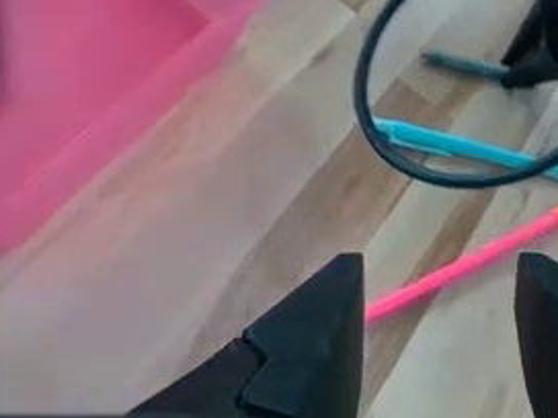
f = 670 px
Q: what depth is the point at [25, 82] at
[a] 10 centimetres
[b] 5 centimetres
[c] 18 centimetres
[d] 33 centimetres
A: d
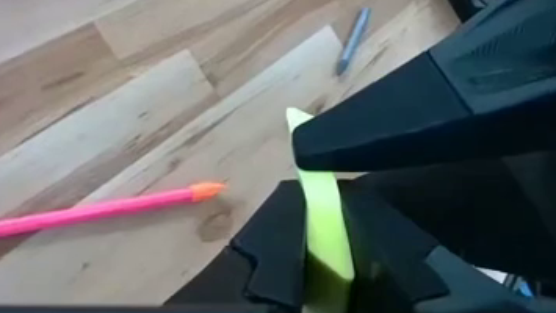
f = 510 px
Q: what depth is the point at [423, 19] at
[a] 102 centimetres
[b] 54 centimetres
A: b
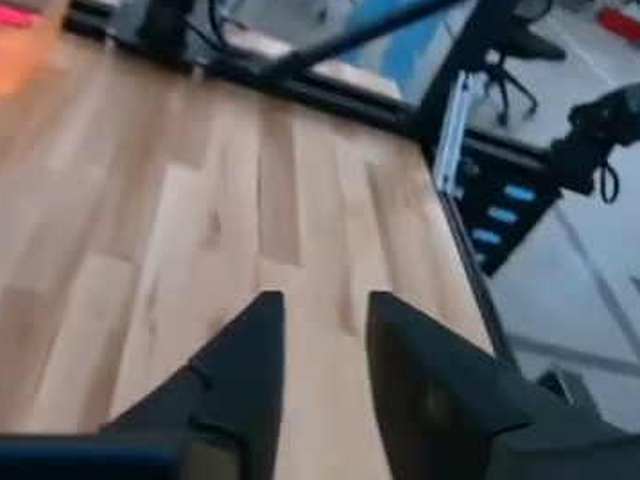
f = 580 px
Q: what depth is the point at [185, 137] at
[a] 60 centimetres
[b] 30 centimetres
[c] 118 centimetres
[d] 233 centimetres
A: a
